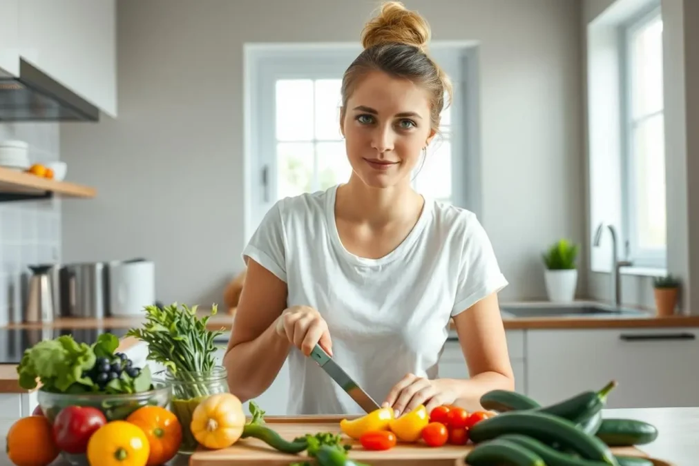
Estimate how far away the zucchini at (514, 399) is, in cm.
109.8
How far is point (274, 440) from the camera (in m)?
1.03
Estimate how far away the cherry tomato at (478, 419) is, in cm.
109.5
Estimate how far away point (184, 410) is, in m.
1.07
